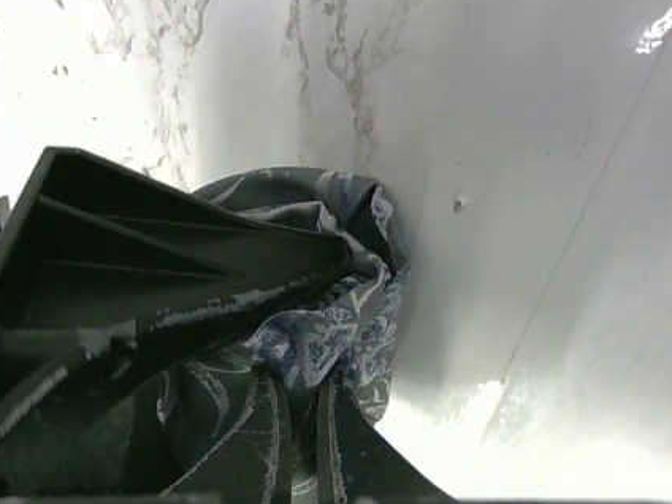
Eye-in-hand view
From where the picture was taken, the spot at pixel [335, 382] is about 5.1 in away.
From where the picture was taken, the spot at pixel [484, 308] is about 6.1 in away.
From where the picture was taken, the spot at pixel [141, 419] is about 6.5 in away.
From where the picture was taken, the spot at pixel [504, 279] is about 5.8 in away.
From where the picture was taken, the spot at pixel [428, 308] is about 6.7 in away.
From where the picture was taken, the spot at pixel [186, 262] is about 5.7 in away.
